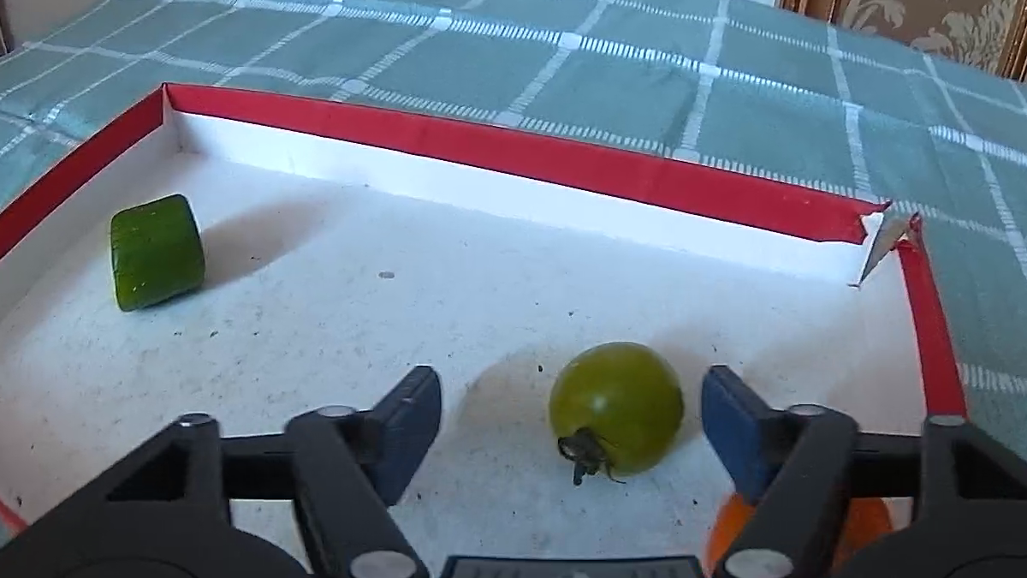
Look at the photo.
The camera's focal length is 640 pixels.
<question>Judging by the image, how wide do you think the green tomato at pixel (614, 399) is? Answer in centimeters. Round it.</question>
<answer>Approx. 3 centimeters.</answer>
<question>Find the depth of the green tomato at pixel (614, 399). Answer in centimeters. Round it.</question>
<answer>Approx. 15 centimeters.</answer>
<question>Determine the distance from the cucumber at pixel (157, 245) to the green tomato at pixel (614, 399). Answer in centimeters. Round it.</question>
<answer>Approx. 15 centimeters.</answer>
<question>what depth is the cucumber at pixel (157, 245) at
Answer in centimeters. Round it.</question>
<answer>Approx. 17 centimeters.</answer>
